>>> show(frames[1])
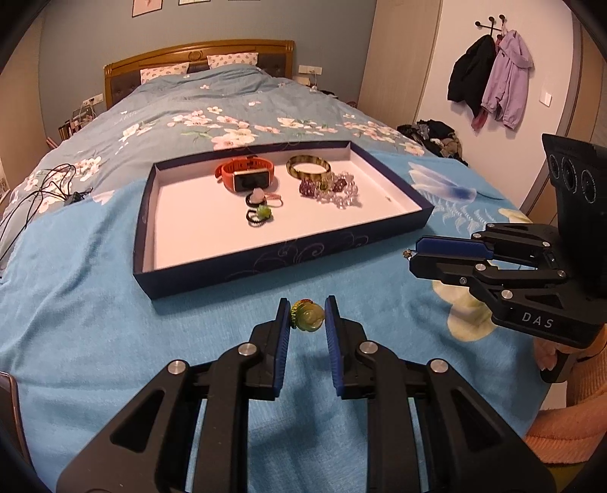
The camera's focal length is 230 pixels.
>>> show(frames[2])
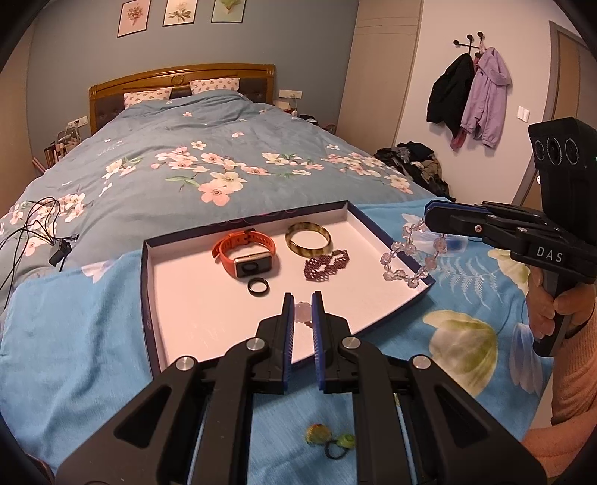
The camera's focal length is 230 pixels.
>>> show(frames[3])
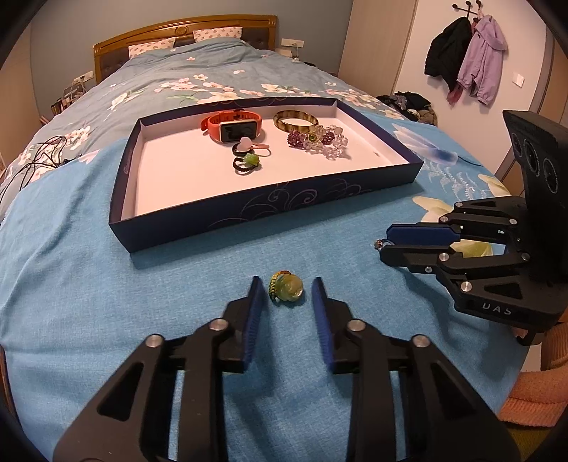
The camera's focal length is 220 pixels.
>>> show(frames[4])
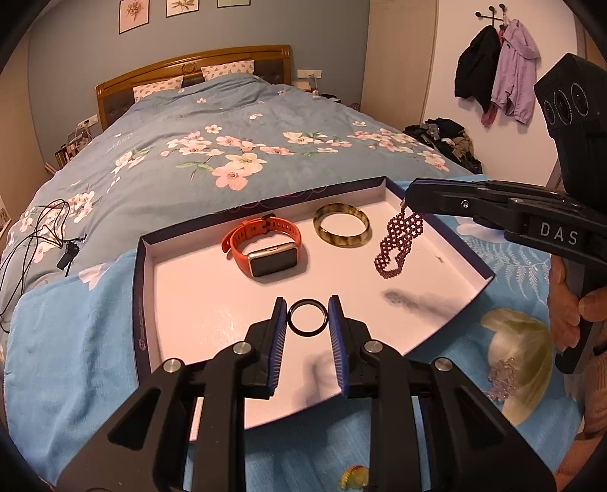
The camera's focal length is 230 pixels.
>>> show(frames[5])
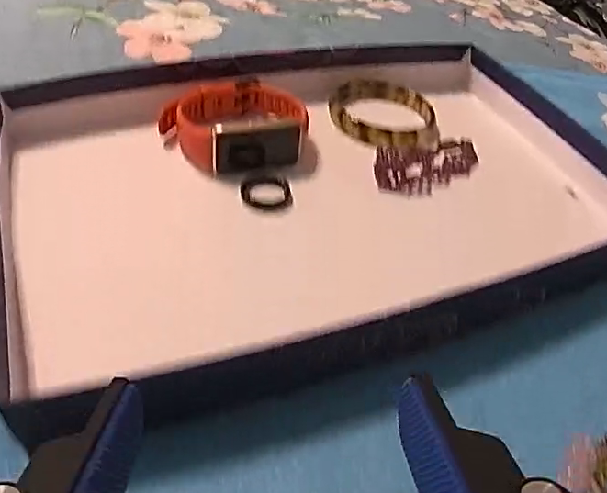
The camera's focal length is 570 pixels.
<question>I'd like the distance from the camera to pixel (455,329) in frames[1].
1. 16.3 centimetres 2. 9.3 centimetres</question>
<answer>1</answer>
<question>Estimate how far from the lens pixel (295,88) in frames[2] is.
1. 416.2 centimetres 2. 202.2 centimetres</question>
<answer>2</answer>
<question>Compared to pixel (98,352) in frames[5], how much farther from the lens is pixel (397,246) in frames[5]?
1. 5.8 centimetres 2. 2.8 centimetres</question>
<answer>1</answer>
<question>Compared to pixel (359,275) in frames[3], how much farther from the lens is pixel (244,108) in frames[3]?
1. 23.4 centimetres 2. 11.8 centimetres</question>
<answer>2</answer>
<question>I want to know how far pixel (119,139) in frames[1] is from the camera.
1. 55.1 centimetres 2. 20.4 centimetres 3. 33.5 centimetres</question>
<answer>1</answer>
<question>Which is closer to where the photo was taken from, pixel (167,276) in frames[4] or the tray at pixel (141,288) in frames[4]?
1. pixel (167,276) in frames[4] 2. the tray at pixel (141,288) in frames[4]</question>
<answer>2</answer>
